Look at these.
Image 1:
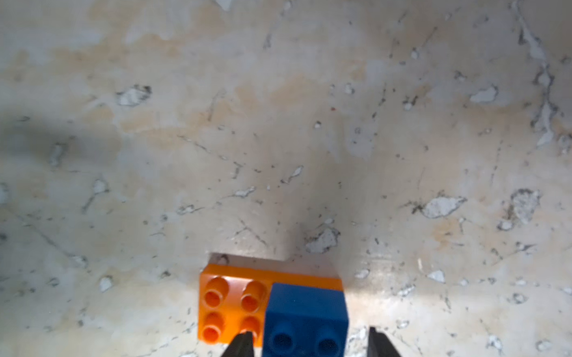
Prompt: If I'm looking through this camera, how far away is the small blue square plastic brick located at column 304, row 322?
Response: 9.0 cm.

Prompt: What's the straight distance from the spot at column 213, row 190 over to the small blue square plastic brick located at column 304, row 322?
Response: 6.5 cm.

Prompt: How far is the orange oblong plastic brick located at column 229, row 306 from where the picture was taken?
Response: 11.3 cm.

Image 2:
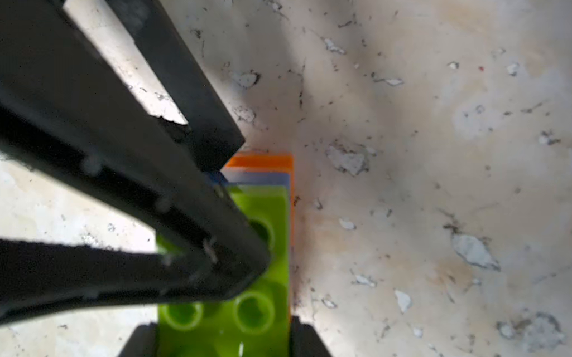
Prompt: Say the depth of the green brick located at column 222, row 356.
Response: 9.5 cm.

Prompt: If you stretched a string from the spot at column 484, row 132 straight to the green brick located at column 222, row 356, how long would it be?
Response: 11.4 cm.

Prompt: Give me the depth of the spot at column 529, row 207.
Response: 15.3 cm.

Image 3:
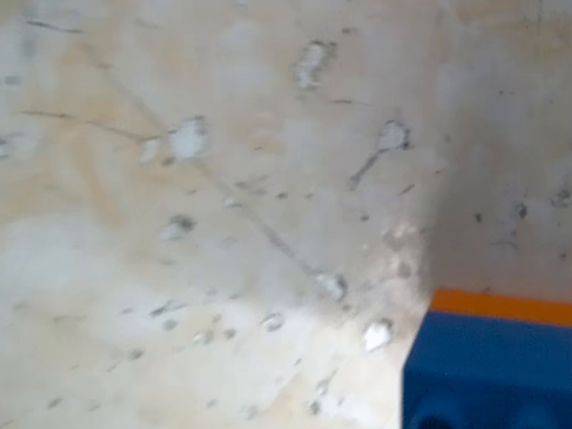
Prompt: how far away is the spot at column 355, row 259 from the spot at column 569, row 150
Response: 5.3 cm.

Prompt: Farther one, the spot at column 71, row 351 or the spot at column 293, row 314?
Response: The spot at column 71, row 351.

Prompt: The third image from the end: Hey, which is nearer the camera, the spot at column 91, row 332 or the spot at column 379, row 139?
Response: The spot at column 379, row 139.

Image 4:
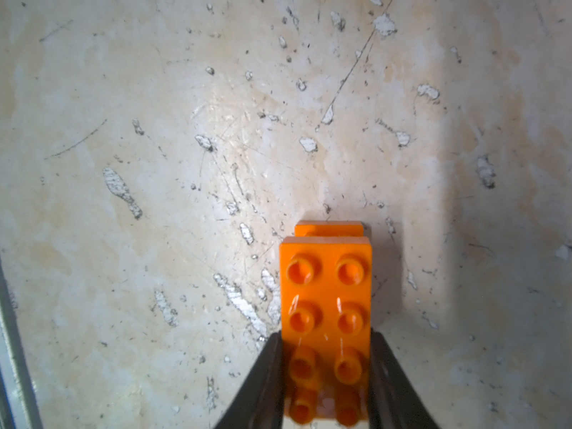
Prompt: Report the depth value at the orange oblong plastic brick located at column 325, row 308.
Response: 7.8 cm.

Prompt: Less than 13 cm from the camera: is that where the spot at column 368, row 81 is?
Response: Yes.

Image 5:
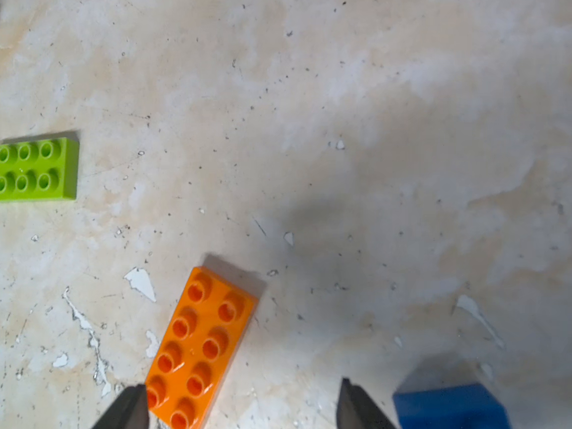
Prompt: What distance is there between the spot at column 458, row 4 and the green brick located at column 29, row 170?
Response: 21.4 cm.

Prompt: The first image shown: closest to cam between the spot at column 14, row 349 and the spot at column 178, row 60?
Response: The spot at column 178, row 60.

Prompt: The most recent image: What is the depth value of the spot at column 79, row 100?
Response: 17.3 cm.

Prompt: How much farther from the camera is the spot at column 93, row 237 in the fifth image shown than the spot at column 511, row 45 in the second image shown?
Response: 2.2 cm.

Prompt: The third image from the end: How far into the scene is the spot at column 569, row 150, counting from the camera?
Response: 10.4 cm.

